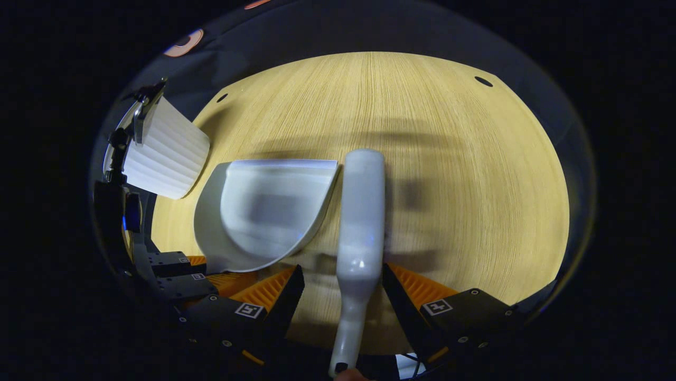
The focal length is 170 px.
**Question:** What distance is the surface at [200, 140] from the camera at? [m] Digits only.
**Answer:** 0.212

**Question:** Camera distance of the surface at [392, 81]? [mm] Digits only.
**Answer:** 206

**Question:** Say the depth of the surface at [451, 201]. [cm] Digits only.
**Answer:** 13.4

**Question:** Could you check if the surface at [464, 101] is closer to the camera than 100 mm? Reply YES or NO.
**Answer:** NO.

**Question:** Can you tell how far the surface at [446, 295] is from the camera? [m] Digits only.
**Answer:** 0.070

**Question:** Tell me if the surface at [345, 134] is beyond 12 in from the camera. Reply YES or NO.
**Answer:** NO.

